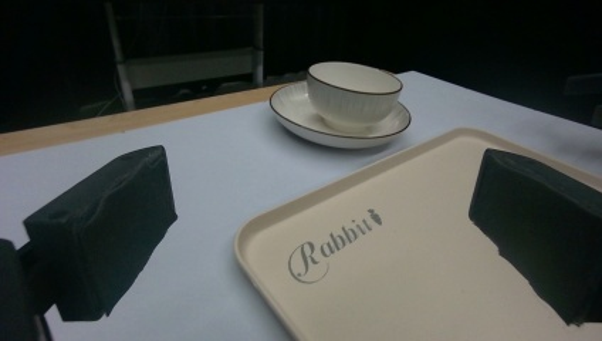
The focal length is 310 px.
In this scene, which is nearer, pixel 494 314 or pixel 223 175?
pixel 494 314

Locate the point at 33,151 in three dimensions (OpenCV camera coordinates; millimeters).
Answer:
(-272, -20, 310)

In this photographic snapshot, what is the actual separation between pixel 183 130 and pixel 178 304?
241mm

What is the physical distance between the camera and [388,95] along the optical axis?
33.9 centimetres

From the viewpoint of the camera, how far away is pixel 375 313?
0.640 feet

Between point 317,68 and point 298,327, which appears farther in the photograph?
point 317,68

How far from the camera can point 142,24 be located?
162.8cm

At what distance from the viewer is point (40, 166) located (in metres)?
0.29

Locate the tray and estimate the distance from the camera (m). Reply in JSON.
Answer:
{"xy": [398, 242], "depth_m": 0.248}

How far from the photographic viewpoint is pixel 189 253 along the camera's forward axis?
0.22 meters

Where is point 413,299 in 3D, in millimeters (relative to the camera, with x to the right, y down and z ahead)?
(76, 86, 206)

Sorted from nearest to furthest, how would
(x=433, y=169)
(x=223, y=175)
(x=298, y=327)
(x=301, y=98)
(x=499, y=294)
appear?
(x=298, y=327), (x=499, y=294), (x=223, y=175), (x=433, y=169), (x=301, y=98)

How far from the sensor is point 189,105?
1.612ft

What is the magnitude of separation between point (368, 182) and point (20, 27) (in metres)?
1.40

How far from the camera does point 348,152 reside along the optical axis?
1.200ft

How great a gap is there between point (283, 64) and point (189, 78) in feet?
2.80

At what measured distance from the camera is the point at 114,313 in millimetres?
179

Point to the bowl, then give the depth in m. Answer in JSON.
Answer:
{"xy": [354, 94], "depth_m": 0.330}

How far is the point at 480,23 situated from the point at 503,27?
0.08 m
